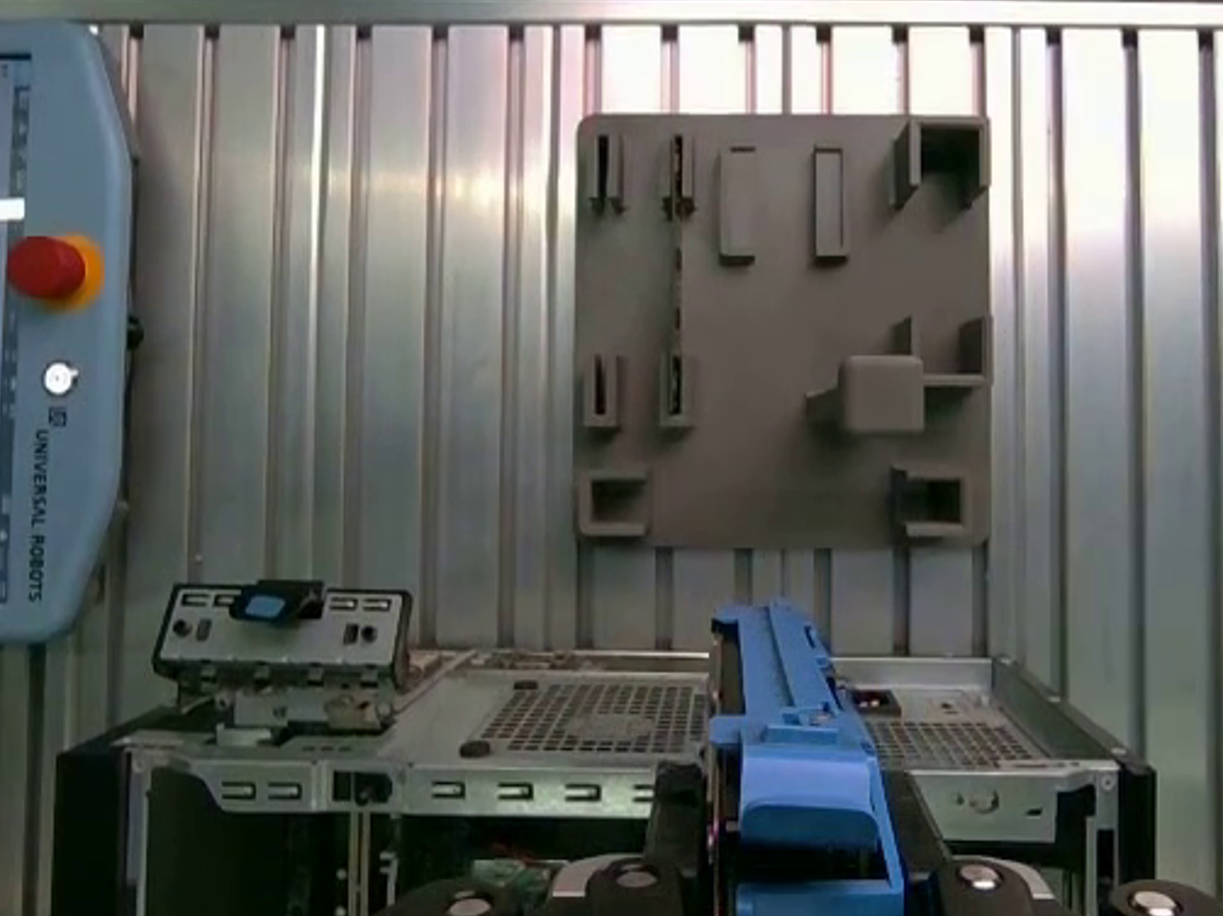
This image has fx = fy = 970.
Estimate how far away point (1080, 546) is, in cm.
48.7
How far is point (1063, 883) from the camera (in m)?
0.32
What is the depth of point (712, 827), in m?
0.12
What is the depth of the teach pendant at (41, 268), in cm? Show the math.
True size ≈ 29.2 cm
Opposite edges: (41, 23), (41, 641)
Size in the image = 641 − 23 = 618 px
Depth = focal length × true size / size in the image = 970 × 29.2 / 618 = 45.8 cm
